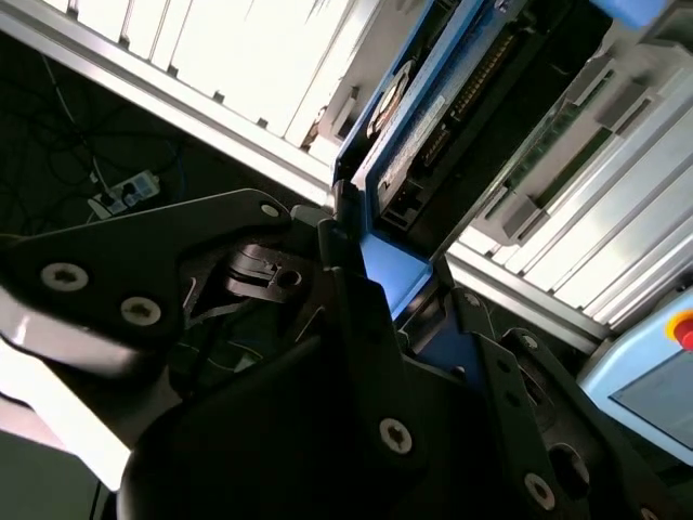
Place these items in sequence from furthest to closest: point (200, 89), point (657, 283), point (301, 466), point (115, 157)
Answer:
point (115, 157) → point (657, 283) → point (200, 89) → point (301, 466)

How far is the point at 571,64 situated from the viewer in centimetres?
10.4

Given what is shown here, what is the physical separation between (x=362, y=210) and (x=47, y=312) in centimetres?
9.7

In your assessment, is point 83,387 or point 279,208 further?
point 279,208

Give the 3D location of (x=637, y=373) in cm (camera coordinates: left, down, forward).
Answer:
(-29.6, 11.7, 42.9)

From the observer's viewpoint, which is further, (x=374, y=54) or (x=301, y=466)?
(x=374, y=54)

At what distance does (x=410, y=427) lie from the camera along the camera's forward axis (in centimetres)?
6.8

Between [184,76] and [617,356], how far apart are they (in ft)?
1.553

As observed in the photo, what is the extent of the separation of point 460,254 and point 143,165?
44.73 inches

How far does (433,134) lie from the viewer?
122 millimetres

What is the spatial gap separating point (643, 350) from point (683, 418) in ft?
0.410

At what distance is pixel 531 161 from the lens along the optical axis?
1.097 ft

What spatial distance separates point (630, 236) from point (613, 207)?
0.123ft

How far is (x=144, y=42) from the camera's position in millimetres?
327

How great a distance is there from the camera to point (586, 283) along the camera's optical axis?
41.9 centimetres

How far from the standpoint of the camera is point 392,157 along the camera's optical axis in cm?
14.7

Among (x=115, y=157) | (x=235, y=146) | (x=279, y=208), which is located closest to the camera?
(x=279, y=208)

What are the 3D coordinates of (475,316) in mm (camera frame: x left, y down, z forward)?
(-36, 16, 118)

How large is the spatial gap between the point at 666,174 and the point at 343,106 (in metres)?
0.281

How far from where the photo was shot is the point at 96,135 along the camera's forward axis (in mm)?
1220

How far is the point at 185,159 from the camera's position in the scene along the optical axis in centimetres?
124.7

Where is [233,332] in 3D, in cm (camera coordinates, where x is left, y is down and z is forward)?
(40.2, 26.6, 153.9)

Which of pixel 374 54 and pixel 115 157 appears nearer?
pixel 374 54
